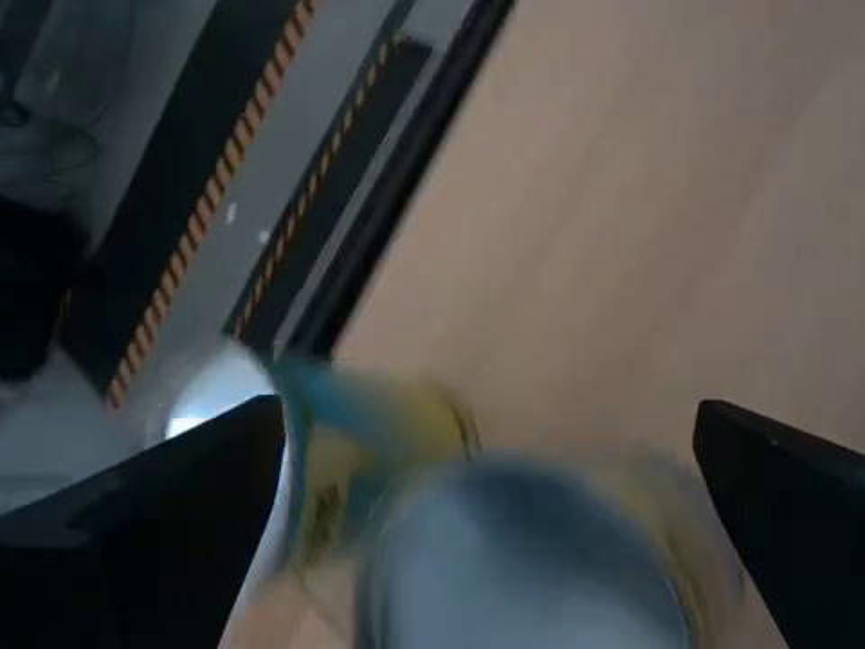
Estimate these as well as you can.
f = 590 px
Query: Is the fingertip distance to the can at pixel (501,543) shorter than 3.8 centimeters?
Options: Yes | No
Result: Yes
